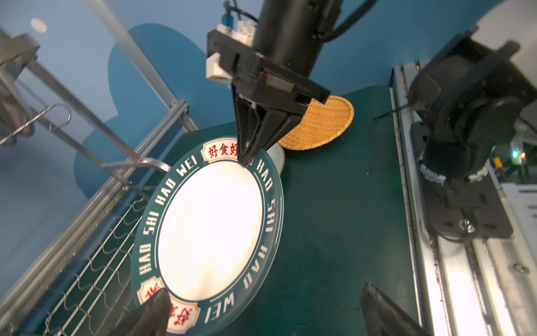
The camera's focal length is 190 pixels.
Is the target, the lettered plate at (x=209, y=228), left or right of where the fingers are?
The lateral correction needed for the lettered plate at (x=209, y=228) is to the left.
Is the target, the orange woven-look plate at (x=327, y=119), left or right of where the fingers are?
The lateral correction needed for the orange woven-look plate at (x=327, y=119) is to the right.
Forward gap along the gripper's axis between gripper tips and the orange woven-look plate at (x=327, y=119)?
Only counting the approach direction, the orange woven-look plate at (x=327, y=119) is forward of the fingertip plane by 38 cm.
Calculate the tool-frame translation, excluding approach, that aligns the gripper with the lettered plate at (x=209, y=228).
To line the gripper up with the lettered plate at (x=209, y=228) in its own frame, it should move 6 cm to the left and 5 cm down.
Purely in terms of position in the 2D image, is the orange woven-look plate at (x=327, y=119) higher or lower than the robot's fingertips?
The orange woven-look plate at (x=327, y=119) is higher in the 2D image.
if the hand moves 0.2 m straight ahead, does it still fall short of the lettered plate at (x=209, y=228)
nope
